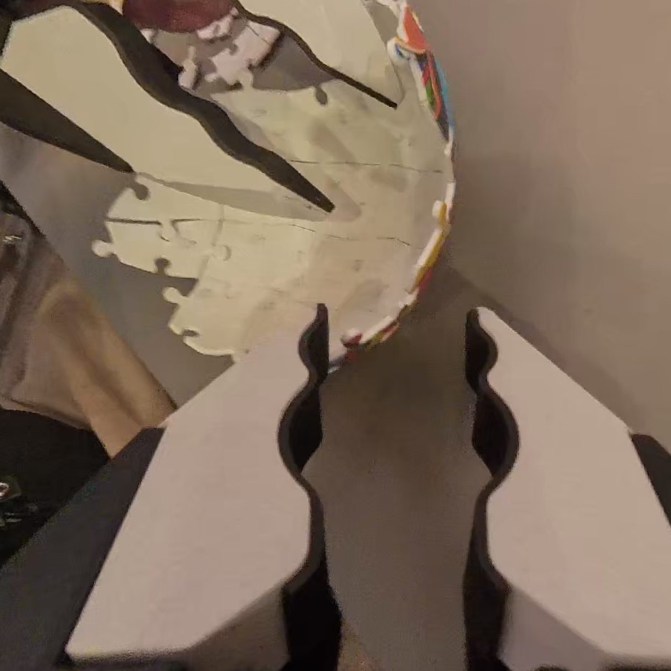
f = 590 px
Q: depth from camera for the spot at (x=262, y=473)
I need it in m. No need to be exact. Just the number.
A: 0.09
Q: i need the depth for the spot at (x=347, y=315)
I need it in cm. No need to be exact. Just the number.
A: 19
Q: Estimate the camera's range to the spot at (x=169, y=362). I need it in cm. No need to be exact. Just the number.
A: 30
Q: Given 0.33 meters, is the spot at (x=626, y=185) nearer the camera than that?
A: Yes
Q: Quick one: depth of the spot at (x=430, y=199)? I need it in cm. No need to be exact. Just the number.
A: 17
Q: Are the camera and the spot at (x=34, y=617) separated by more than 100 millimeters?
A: No
